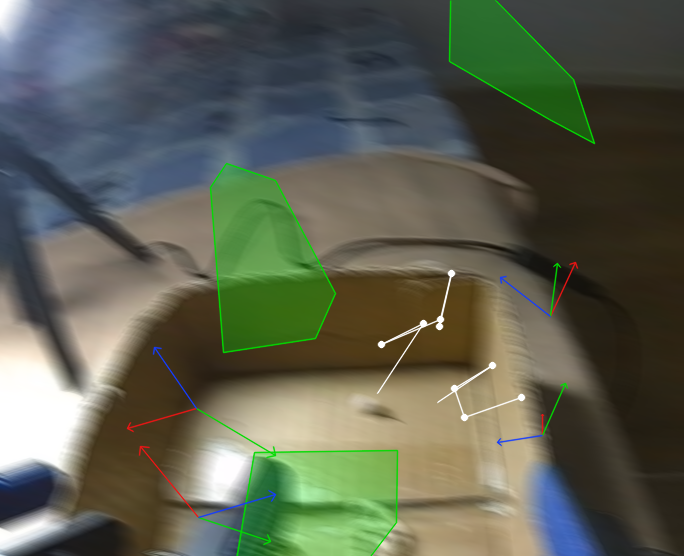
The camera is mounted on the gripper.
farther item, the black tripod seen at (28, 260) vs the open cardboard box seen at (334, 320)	The black tripod.
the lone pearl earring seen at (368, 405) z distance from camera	23.6cm.
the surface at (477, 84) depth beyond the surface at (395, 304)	121.8cm.
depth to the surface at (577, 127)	120.3cm.
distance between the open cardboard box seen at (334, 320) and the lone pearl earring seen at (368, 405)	4.4cm.
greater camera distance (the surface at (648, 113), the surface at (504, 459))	The surface at (648, 113).
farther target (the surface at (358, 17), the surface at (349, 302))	The surface at (358, 17).
